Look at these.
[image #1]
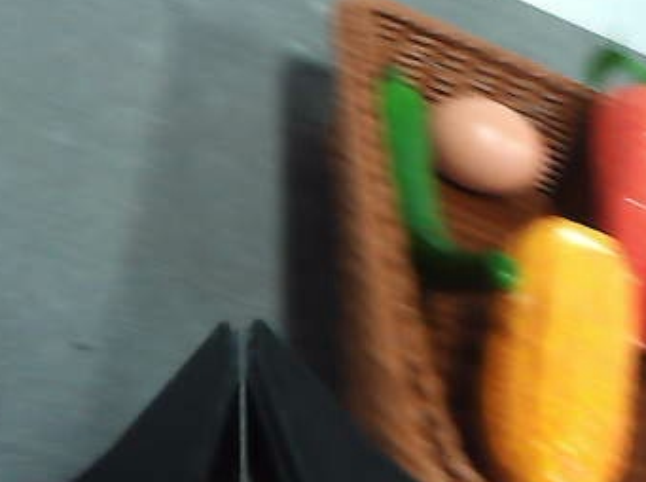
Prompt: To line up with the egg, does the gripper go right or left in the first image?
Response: Right.

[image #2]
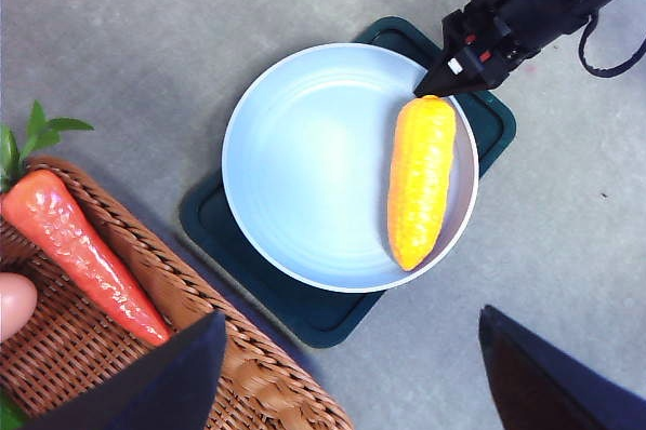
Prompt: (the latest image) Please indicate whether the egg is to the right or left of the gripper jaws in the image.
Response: Left.

